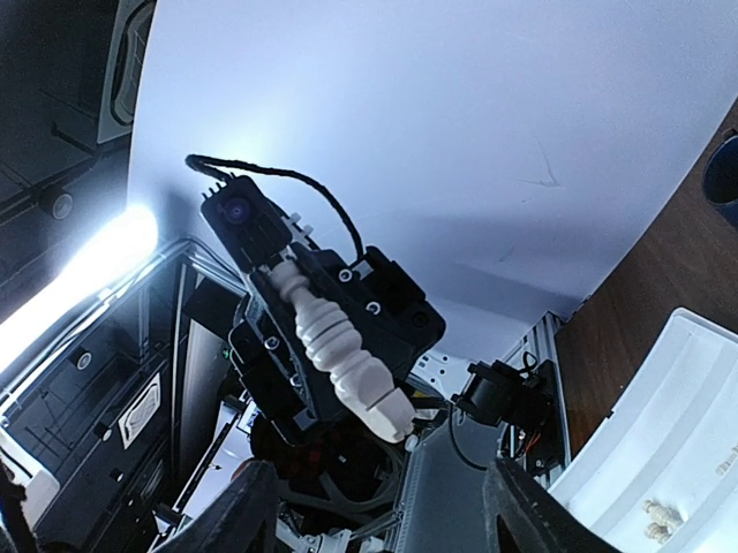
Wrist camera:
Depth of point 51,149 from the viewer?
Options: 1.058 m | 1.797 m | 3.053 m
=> 1.797 m
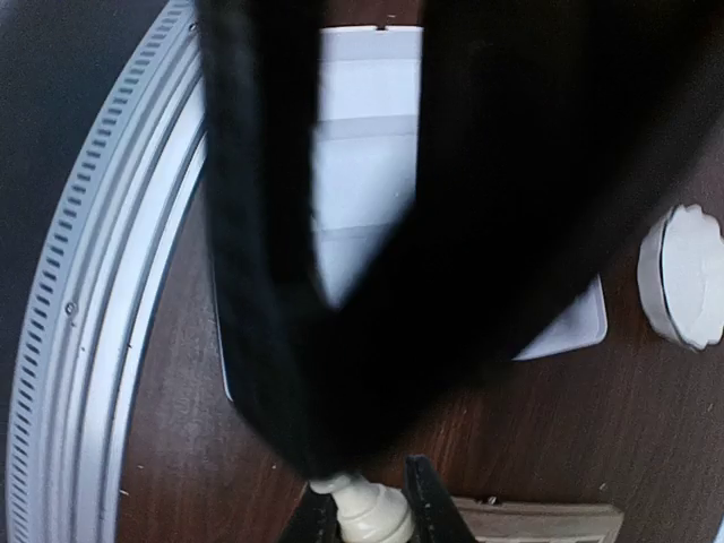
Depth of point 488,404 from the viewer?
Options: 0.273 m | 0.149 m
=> 0.273 m
